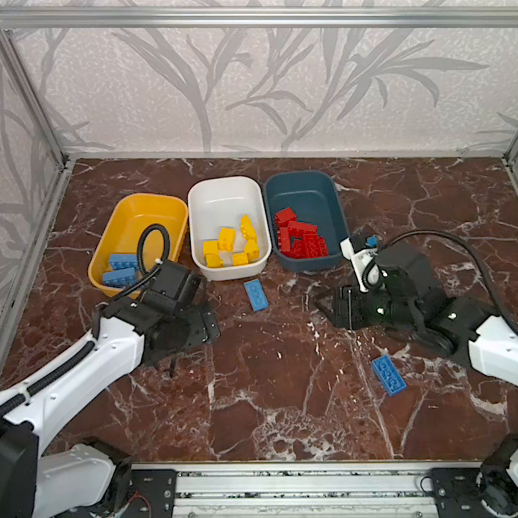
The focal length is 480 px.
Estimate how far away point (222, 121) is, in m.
1.198
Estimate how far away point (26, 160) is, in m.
1.127
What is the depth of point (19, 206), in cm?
110.4
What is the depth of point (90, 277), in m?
0.933
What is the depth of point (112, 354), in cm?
54.9
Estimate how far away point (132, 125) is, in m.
1.198
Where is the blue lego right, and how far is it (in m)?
(383, 366), 0.867 m
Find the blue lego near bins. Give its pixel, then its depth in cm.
(257, 299), 97.0 cm
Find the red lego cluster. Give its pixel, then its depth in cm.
(297, 240), 103.8 cm
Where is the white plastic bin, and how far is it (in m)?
(215, 204), 1.115 m
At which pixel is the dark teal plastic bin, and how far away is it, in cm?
(316, 196), 113.6 cm
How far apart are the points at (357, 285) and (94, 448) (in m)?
0.442
